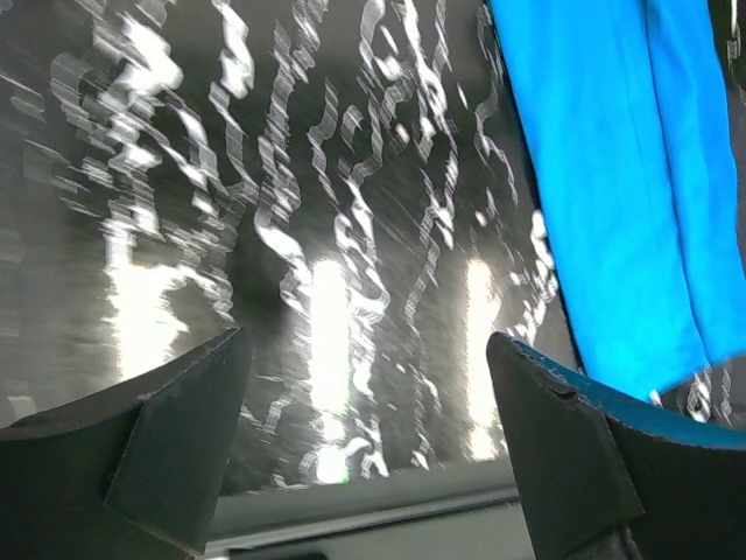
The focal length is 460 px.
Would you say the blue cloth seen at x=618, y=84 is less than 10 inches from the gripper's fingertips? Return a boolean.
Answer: false
